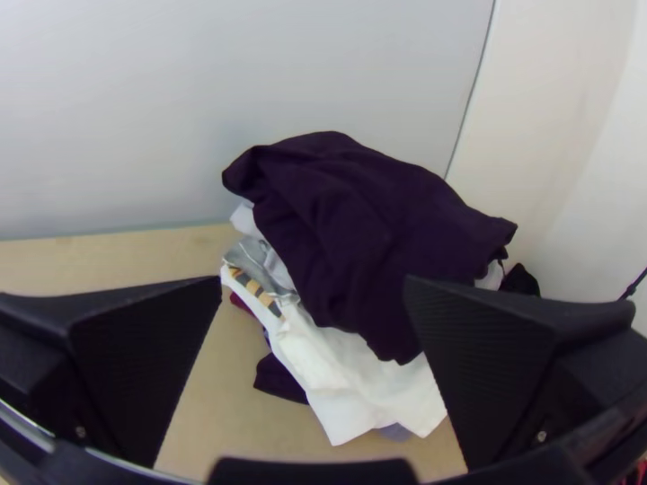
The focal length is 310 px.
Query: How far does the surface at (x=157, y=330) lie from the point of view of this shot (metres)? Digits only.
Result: 0.068
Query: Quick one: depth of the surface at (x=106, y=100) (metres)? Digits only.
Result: 0.371
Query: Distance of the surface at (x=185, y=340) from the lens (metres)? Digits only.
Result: 0.082
